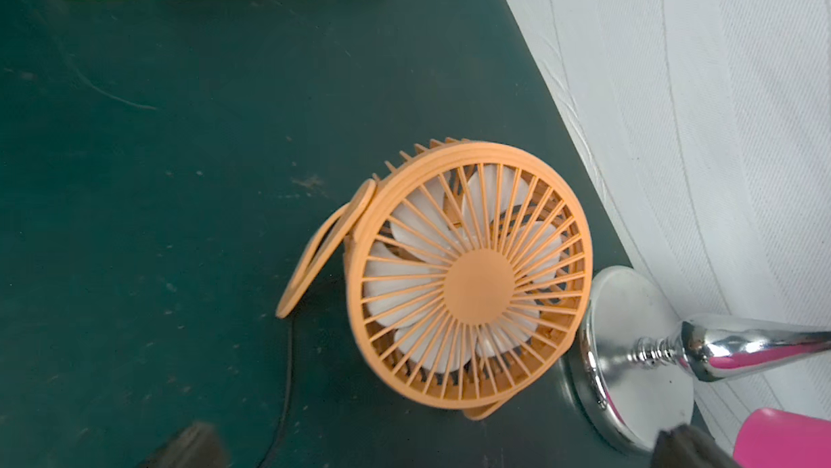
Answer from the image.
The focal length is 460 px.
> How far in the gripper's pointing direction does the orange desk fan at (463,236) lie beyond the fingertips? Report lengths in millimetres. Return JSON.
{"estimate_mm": 141}
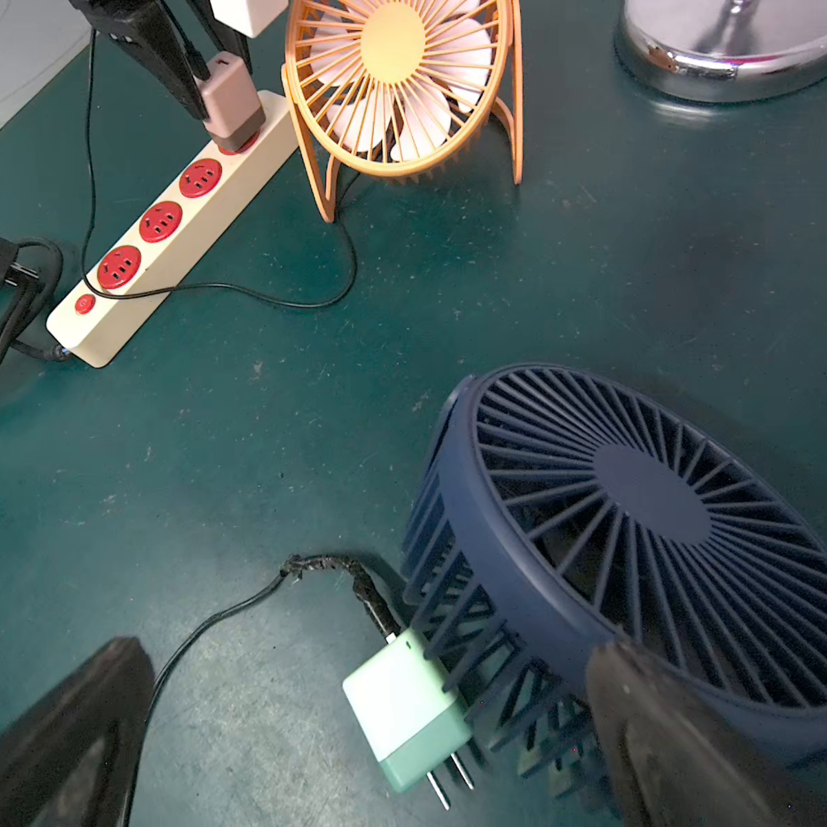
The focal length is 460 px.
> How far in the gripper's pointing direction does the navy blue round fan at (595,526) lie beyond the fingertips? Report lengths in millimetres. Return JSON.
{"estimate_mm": 51}
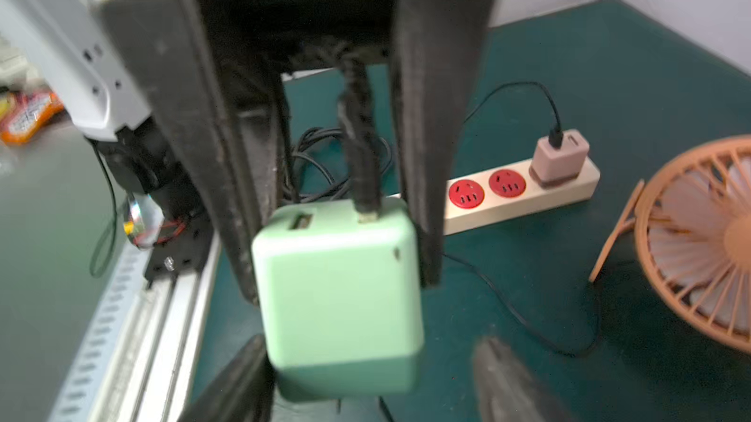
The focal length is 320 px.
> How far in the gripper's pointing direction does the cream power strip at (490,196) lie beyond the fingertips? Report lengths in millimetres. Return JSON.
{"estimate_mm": 239}
